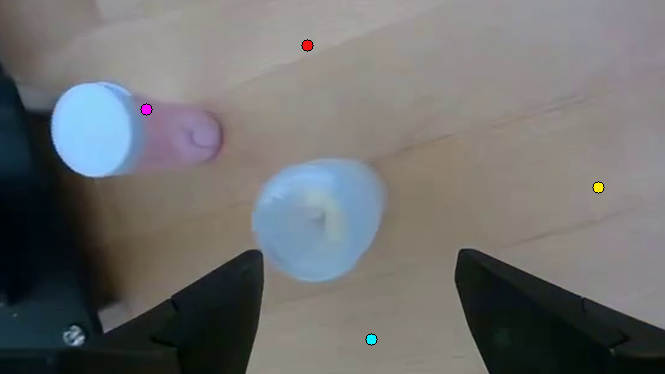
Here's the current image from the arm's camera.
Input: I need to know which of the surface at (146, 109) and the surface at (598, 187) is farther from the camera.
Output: The surface at (598, 187).
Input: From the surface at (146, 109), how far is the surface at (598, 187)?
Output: About 0.157 m.
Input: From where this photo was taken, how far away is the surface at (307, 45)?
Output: About 0.160 m.
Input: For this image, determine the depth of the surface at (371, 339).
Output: About 0.165 m.
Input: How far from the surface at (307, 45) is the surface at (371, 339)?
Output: About 0.125 m.
